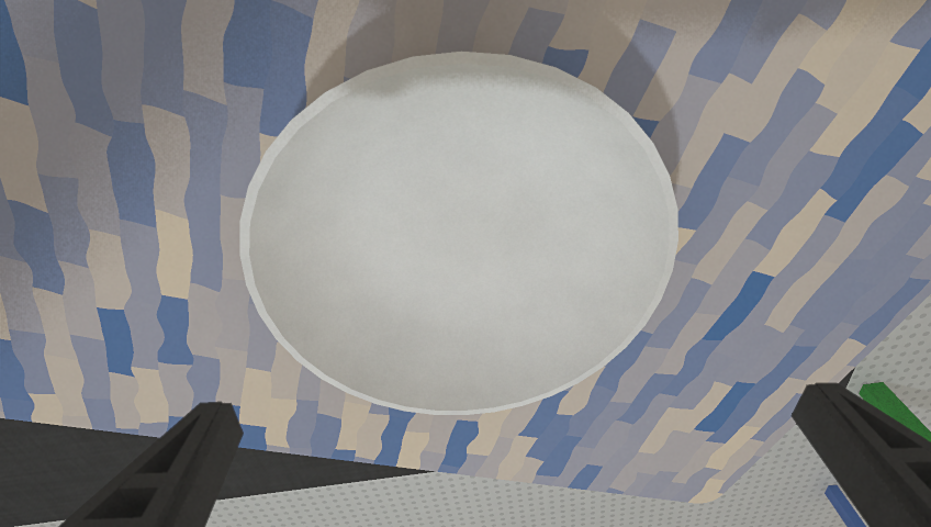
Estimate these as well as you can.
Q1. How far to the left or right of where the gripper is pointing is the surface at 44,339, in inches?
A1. Approximately 7.6 inches to the left.

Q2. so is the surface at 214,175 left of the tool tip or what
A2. yes

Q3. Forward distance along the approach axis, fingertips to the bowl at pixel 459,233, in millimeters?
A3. 111 millimeters along the approach axis.

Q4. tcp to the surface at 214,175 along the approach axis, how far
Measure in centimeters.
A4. Looks like 11.2 centimeters.

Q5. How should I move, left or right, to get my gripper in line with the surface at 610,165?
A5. Should be right.

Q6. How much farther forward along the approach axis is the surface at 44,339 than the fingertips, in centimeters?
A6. Close to 11.2 centimeters.

